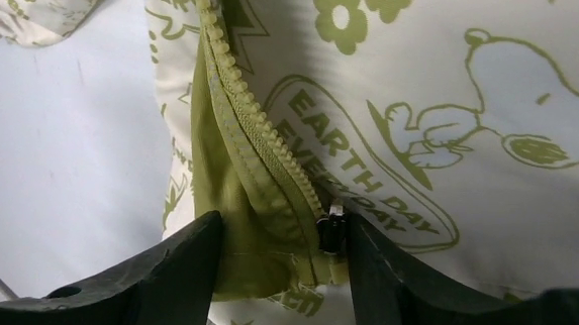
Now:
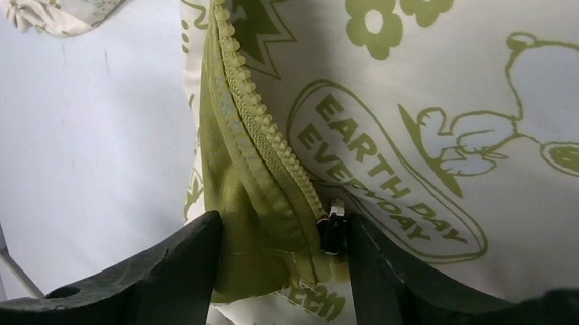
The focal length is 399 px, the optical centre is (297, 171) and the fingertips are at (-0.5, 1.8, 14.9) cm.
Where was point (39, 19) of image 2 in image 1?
[9, 30]
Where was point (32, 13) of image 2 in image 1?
[1, 24]
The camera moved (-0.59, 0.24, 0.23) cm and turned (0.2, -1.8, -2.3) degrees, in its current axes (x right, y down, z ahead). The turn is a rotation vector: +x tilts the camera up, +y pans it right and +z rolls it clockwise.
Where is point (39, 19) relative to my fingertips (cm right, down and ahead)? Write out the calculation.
Match in image 1: (9, 30)
Lens distortion: small
Without the rotation = (9, 30) rotated by (-0.2, 1.8, 2.3) degrees = (34, 24)
Parallax in x = 34 - 39 = -5 px, too small to triangulate
Depth by eye: about 28.0 cm
Right of the camera: about -18.4 cm
Down from the camera: about -10.8 cm
From the fingertips = (right, down, depth) - fingertips = (-18.4, -10.8, 28.0) - (-0.5, 1.8, 14.9) = (-17.9, -12.6, 13.1) cm
Between the fingers? no
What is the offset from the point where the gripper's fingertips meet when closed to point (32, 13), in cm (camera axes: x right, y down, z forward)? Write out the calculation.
Match in image 1: (1, 24)
Lens distortion: small
Without the rotation = (1, 24) rotated by (-0.2, 1.8, 2.3) degrees = (26, 18)
Parallax in x = 26 - 32 = -6 px, too small to triangulate
Depth by eye: about 28.2 cm
Right of the camera: about -19.0 cm
Down from the camera: about -11.4 cm
From the fingertips = (right, down, depth) - fingertips = (-19.0, -11.4, 28.2) - (-0.5, 1.8, 14.9) = (-18.5, -13.2, 13.3) cm
Between the fingers? no
